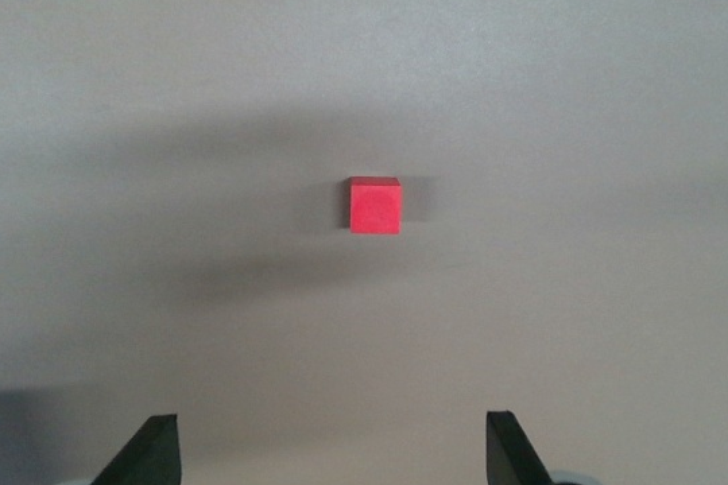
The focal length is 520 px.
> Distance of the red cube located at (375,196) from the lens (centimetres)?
around 36.7 centimetres
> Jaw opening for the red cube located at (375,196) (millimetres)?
around 35 millimetres
